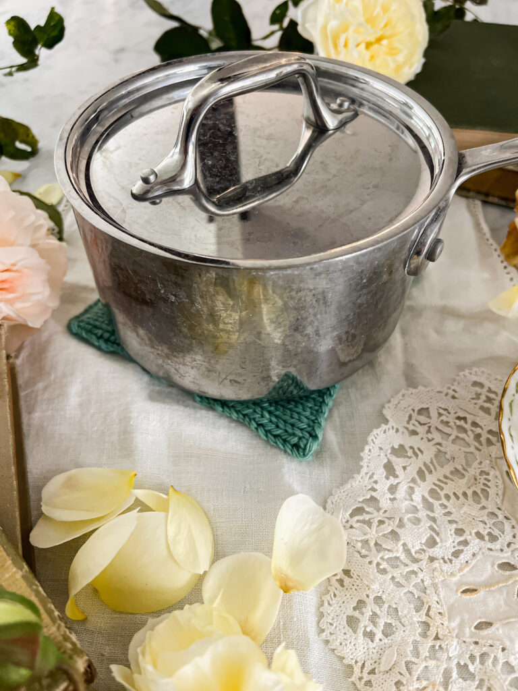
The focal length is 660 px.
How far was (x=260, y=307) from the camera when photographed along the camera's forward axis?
0.33m

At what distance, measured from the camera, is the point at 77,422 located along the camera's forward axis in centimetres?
40

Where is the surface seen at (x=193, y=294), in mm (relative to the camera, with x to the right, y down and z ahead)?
(-33, -25, 326)

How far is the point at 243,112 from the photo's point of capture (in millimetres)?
414

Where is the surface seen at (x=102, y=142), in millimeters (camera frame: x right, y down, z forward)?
(-94, -122, 397)

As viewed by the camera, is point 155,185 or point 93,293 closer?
point 155,185

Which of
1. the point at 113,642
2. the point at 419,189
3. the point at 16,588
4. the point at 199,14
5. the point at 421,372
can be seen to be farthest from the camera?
the point at 199,14

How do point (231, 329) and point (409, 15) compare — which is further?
point (409, 15)

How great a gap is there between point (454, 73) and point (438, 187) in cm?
30

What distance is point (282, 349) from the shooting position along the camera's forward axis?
36 centimetres

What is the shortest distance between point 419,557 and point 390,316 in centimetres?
14

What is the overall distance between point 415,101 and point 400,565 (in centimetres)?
27

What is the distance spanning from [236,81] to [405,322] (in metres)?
0.21

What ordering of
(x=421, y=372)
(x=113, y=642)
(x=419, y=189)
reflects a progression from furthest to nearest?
(x=421, y=372)
(x=419, y=189)
(x=113, y=642)

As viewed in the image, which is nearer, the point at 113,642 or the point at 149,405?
the point at 113,642

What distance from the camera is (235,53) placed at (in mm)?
437

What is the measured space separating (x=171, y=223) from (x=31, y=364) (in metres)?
0.15

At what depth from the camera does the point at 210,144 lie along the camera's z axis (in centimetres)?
39

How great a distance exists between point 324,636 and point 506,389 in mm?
166

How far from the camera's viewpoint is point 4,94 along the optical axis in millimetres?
682

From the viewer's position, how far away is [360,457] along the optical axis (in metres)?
0.39

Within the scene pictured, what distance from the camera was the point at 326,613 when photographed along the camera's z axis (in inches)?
12.6

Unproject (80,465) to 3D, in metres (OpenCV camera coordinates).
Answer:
(-0.10, 0.07, 0.38)
